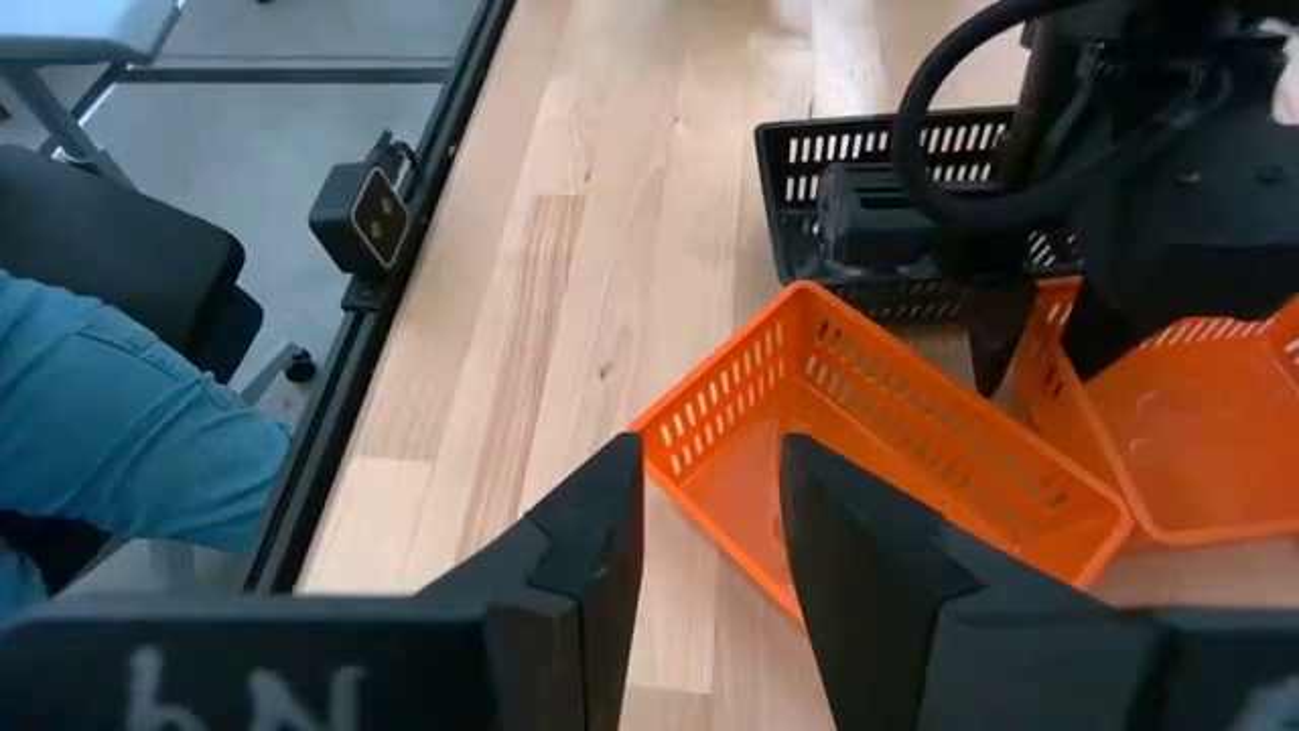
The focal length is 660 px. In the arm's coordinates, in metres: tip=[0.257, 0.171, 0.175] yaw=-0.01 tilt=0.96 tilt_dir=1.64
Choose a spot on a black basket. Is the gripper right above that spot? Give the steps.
Black basket: at (904, 297)
Spot straight below the gripper: (724, 673)
Error right in the image ≈ 0.092 m
Error up in the image ≈ 0.153 m
Image right, in the arm's axes = (cos(yaw), sin(yaw)) = (cos(-0.01), sin(-0.01)) = (1.000, -0.010)
Image up, in the arm's axes = (-sin(yaw), cos(yaw)) = (0.010, 1.000)
Move = error right * image right + error up * image up = 0.092 * (1.000, -0.010) + 0.153 * (0.010, 1.000) = (0.094, 0.152) m
Target = tip + move = (0.257, 0.171) + (0.094, 0.152) = (0.351, 0.323) m
Length of the move = sqrt(0.094^2 + 0.152^2) = 0.179 m
Lined up (within 0.02 m)? 0.179 >= 0.02, so no
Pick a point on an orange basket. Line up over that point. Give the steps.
Orange basket: at (814, 374)
Spot straight below the gripper: (724, 673)
Error right in the image ≈ 0.051 m
Error up in the image ≈ 0.129 m
Image right, in the arm's axes = (cos(yaw), sin(yaw)) = (cos(-0.01), sin(-0.01)) = (1.000, -0.010)
Image up, in the arm's axes = (-sin(yaw), cos(yaw)) = (0.010, 1.000)
Move = error right * image right + error up * image up = 0.051 * (1.000, -0.010) + 0.129 * (0.010, 1.000) = (0.052, 0.128) m
Target = tip + move = (0.257, 0.171) + (0.052, 0.128) = (0.309, 0.299) m
Length of the move = sqrt(0.052^2 + 0.128^2) = 0.138 m
Lined up before the move (within 0.02 m)? 0.138 >= 0.02, so no
